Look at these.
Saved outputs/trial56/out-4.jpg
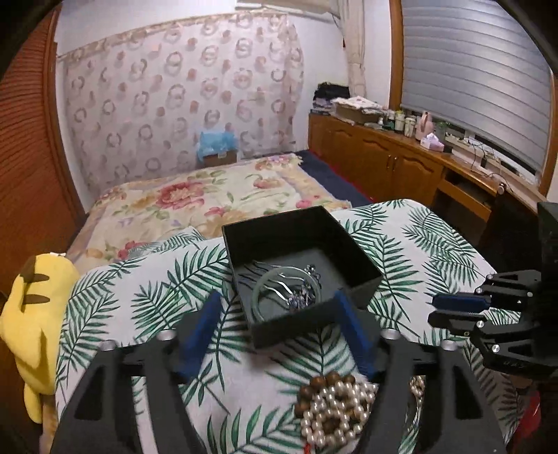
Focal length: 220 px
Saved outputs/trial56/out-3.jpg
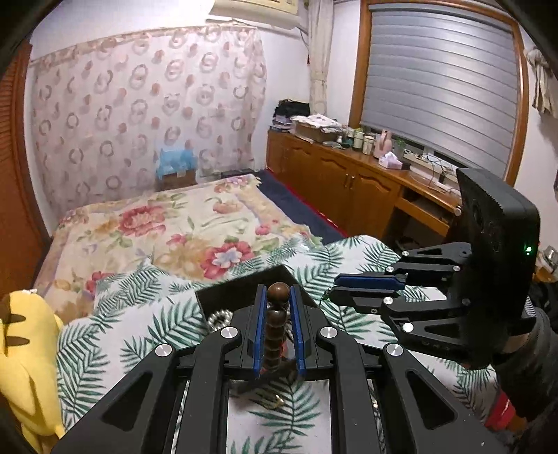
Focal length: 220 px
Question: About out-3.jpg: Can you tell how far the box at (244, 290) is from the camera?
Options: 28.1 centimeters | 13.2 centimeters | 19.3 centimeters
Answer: 28.1 centimeters

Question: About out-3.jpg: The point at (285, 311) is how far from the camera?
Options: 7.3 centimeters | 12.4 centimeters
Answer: 12.4 centimeters

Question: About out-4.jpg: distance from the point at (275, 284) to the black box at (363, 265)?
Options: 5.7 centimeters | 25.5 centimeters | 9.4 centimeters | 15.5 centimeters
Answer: 9.4 centimeters

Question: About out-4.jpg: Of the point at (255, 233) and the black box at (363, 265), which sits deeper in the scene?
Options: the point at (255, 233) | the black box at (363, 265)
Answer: the point at (255, 233)

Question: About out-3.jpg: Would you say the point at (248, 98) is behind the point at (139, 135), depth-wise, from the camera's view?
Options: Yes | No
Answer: Yes

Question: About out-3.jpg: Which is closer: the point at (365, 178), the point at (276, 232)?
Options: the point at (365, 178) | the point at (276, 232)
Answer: the point at (276, 232)

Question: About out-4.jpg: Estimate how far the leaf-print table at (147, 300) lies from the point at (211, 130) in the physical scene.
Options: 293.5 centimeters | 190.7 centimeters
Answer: 190.7 centimeters

